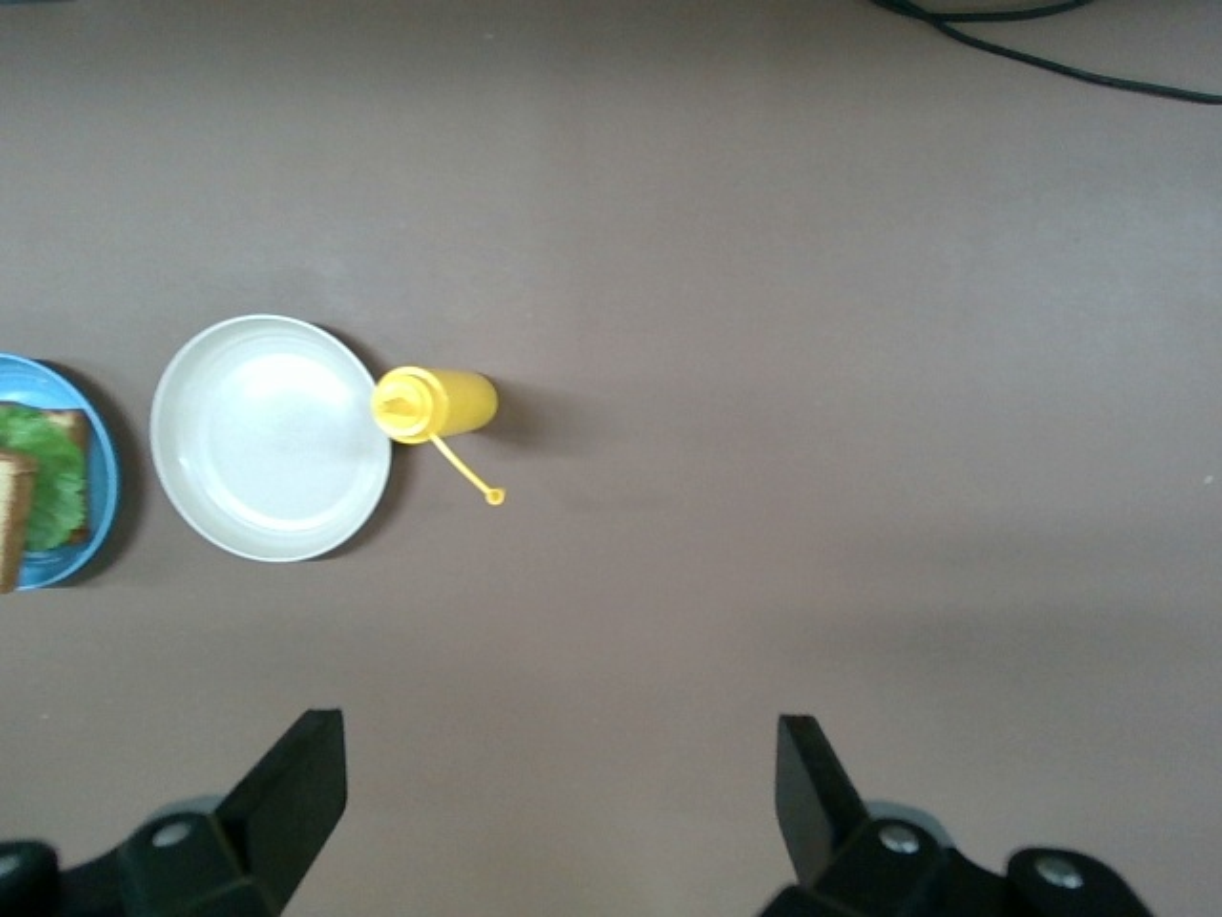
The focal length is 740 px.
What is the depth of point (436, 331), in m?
0.591
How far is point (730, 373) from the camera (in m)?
0.576
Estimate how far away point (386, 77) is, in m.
0.571
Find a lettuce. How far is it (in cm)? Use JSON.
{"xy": [58, 514], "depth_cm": 60.1}
